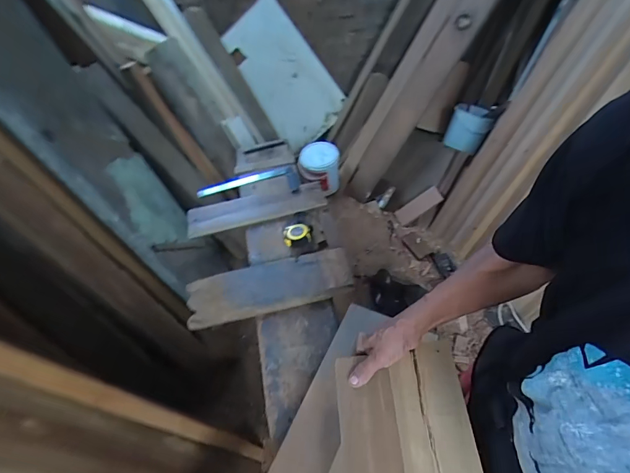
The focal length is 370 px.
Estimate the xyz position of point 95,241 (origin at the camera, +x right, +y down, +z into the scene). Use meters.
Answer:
(-0.561, 0.012, 0.948)

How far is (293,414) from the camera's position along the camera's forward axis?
27.65 inches

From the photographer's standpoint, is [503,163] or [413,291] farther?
[503,163]

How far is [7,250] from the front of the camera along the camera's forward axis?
2.548 ft

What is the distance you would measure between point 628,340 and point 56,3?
1495mm

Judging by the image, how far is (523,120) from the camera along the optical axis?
1412 millimetres

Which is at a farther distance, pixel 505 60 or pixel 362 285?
pixel 505 60

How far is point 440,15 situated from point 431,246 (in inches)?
47.21

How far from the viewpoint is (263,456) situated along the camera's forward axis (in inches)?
41.67

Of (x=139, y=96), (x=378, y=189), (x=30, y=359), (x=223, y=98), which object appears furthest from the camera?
(x=378, y=189)

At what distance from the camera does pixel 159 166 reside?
1.209 metres

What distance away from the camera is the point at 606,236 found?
0.793 feet

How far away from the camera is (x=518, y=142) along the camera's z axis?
1423 millimetres

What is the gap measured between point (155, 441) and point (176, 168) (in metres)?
0.829

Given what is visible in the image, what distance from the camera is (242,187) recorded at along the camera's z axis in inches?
44.19

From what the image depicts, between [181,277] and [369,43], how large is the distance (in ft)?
5.587

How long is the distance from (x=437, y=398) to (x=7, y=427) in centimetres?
62.8

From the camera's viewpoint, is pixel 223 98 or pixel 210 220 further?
pixel 223 98

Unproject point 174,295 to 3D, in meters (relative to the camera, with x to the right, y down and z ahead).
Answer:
(-0.440, 0.186, 1.166)

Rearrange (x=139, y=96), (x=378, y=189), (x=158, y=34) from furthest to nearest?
(x=378, y=189), (x=158, y=34), (x=139, y=96)

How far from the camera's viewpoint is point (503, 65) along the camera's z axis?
6.685 ft

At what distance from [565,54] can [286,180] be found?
3.494ft

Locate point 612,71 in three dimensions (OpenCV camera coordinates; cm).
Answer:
(92.2, -51.0, 114.8)
